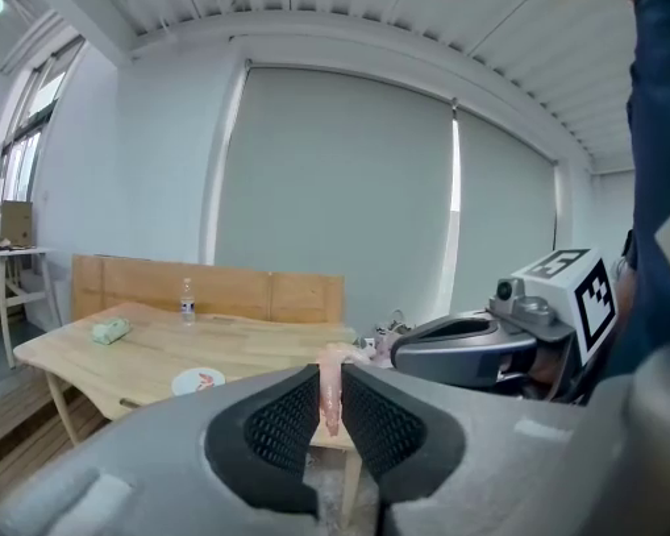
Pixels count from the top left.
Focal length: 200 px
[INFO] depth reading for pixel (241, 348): 73.6 cm.
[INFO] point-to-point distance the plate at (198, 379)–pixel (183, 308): 49.4 cm.
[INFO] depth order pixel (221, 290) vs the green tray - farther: No green tray in this image.
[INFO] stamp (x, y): Not in this picture.
